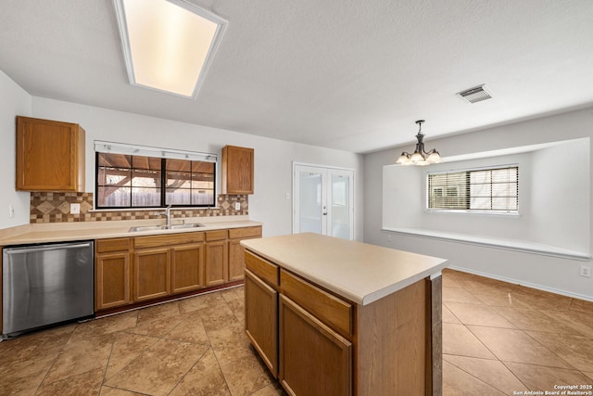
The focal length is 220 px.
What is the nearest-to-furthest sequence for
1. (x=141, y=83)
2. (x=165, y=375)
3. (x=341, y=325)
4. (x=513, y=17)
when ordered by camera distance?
(x=341, y=325) < (x=513, y=17) < (x=165, y=375) < (x=141, y=83)

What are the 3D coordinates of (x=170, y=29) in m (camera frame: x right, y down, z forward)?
(-0.91, -1.21, 1.61)

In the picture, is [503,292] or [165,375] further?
[503,292]

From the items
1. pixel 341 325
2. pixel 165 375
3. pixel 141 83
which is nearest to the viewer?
pixel 341 325

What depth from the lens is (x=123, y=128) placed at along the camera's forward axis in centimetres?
294

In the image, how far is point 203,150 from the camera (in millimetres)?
3510

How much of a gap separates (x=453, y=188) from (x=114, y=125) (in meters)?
5.97

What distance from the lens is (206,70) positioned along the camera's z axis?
6.34 feet

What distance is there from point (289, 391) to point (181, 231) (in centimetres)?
215

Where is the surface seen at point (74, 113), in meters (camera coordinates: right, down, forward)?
(-2.66, -1.01, 2.68)

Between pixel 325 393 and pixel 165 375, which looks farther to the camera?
pixel 165 375

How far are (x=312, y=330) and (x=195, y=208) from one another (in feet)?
9.38

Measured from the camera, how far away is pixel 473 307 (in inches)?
104

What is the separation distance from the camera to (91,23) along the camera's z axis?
56.2 inches

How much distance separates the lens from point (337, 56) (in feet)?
5.70

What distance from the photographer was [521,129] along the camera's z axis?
3205 millimetres

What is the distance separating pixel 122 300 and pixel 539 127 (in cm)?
567

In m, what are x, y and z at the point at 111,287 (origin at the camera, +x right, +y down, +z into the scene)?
(-2.00, 0.97, 2.41)

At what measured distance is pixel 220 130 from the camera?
3.65m

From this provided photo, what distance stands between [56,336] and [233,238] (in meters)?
1.87

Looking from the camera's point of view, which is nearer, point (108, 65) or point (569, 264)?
point (108, 65)

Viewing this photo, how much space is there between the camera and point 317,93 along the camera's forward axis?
2.37m

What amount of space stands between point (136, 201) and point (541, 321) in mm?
4949
